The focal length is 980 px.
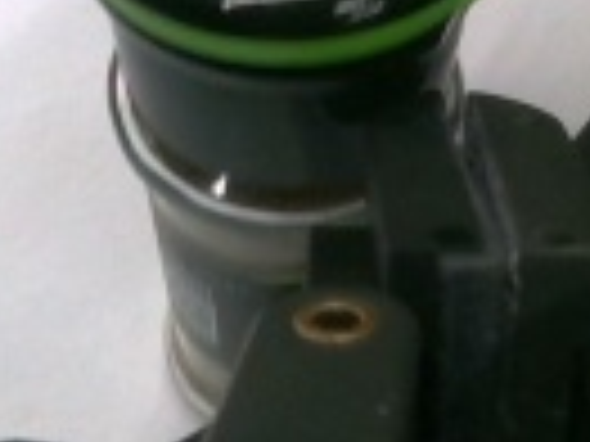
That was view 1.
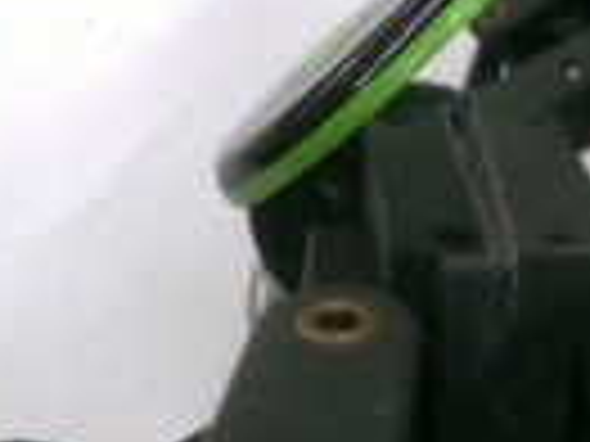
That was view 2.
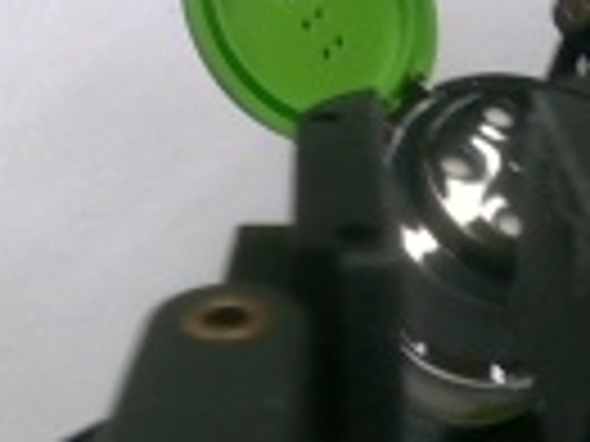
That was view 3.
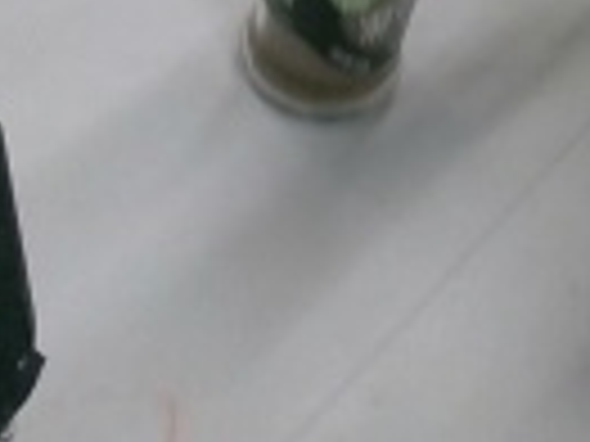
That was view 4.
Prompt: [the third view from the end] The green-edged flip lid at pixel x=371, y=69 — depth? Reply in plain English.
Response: Depth: 12.4 centimeters.

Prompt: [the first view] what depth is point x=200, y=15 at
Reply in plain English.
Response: Point x=200, y=15 sits about 8.6 centimeters away.

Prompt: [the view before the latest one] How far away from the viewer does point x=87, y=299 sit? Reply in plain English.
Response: 23.8 centimeters, roughly.

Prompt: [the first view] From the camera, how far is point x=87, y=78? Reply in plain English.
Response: Its depth is about 21.6 centimeters.

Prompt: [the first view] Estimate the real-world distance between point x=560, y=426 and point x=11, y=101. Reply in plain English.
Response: Straight line: 15.6 centimeters.

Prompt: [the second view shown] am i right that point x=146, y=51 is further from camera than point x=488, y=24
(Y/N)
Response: Y.

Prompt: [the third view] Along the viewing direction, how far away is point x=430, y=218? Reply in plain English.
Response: Somewhere near 13.3 centimeters.

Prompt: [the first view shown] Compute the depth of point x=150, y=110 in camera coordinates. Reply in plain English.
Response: Maybe 10.3 centimeters.

